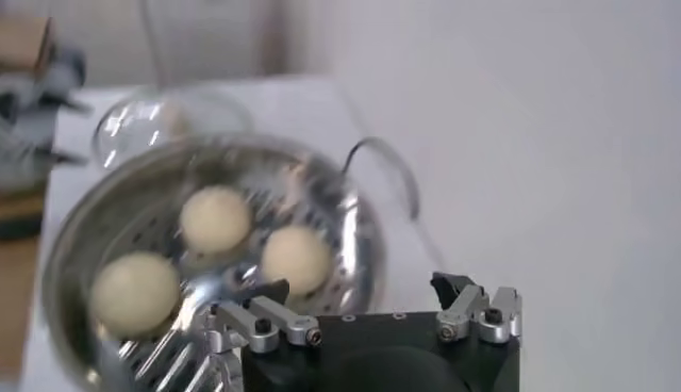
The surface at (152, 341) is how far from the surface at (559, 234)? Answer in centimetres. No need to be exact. about 44cm
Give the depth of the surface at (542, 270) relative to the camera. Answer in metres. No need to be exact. about 0.43m
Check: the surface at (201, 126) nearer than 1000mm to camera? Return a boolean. true
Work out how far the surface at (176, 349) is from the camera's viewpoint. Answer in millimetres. about 335mm
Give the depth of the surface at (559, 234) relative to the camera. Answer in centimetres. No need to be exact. about 40cm
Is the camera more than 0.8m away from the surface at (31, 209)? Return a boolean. true
